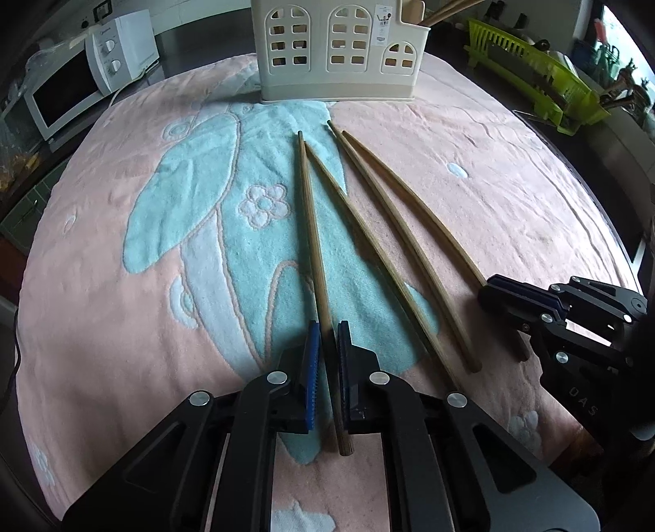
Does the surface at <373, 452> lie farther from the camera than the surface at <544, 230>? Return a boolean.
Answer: false
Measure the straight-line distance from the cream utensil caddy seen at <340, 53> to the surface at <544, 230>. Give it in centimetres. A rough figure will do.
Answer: 27
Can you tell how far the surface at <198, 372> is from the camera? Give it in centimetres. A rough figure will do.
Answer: 12
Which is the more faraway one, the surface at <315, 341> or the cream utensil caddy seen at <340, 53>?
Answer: cream utensil caddy seen at <340, 53>
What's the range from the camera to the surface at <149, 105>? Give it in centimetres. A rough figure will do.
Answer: 27
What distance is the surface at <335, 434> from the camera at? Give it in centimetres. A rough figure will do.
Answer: 11
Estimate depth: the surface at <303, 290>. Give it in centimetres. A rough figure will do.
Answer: 14
